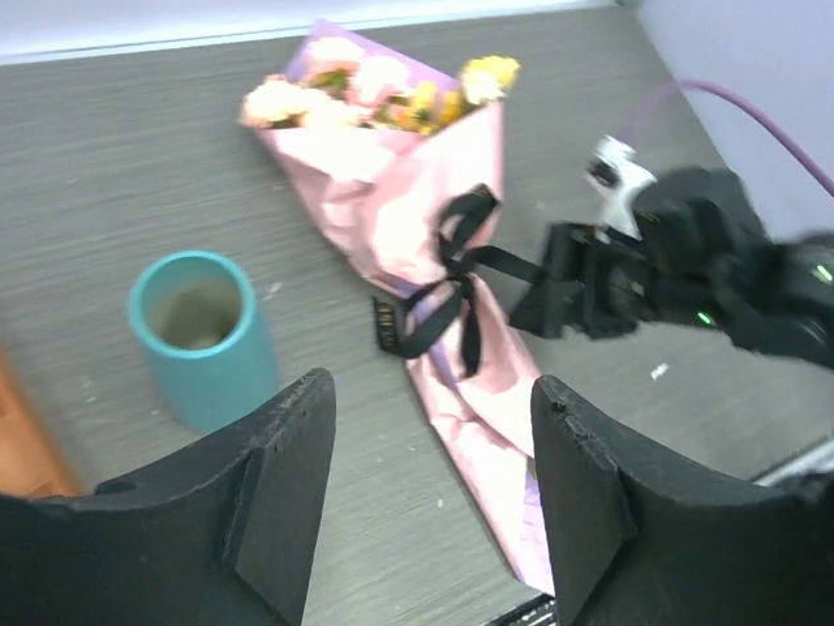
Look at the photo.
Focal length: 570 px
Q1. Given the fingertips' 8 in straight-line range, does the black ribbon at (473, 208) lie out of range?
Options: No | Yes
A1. Yes

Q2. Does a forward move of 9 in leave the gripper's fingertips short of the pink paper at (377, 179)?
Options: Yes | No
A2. Yes

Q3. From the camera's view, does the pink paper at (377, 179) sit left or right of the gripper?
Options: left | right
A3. left

